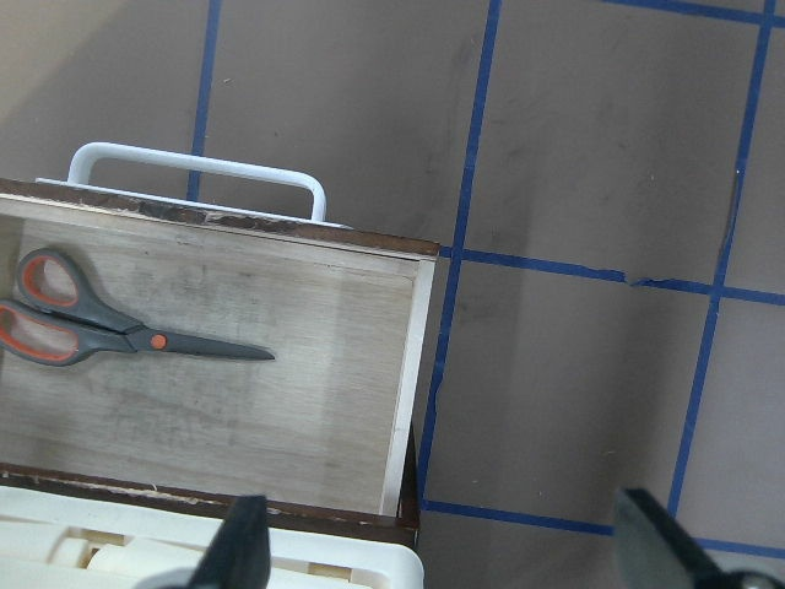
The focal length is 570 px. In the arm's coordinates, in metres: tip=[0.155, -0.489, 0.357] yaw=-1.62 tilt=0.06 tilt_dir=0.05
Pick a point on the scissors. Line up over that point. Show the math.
Scissors: pixel (58, 331)
Where the gripper would land: (419, 375)
Gap right in the picture ≈ -0.252 m
Gap up in the picture ≈ 0.030 m
Picture right, in the arm's axes = (cos(yaw), sin(yaw)) = (cos(-1.62), sin(-1.62)) = (-0.049, -0.999)
Picture up, in the arm's axes = (-sin(yaw), cos(yaw)) = (0.999, -0.049)
Move = gap right × picture right + gap up × picture up = -0.252 × (-0.049, -0.999) + 0.030 × (0.999, -0.049) = (0.042, 0.250) m
Goal = tip + move = (0.155, -0.489) + (0.042, 0.250) = (0.197, -0.239) m
Distance to move = √(0.042² + 0.250²) = 0.254 m
Already lined up (within 0.02 m)? 0.254 ≥ 0.02, so no
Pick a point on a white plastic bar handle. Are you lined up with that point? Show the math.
White plastic bar handle: pixel (88, 153)
Where the gripper would land: (419, 375)
Gap right in the picture ≈ -0.208 m
Gap up in the picture ≈ 0.146 m
Picture right, in the arm's axes = (cos(yaw), sin(yaw)) = (cos(-1.62), sin(-1.62)) = (-0.049, -0.999)
Picture up, in the arm's axes = (-sin(yaw), cos(yaw)) = (0.999, -0.049)
Move = gap right × picture right + gap up × picture up = -0.208 × (-0.049, -0.999) + 0.146 × (0.999, -0.049) = (0.156, 0.201) m
Goal = tip + move = (0.155, -0.489) + (0.156, 0.201) = (0.311, -0.288) m
Distance to move = √(0.156² + 0.201²) = 0.254 m
Lined up (within 0.02 m)? 0.254 ≥ 0.02, so no
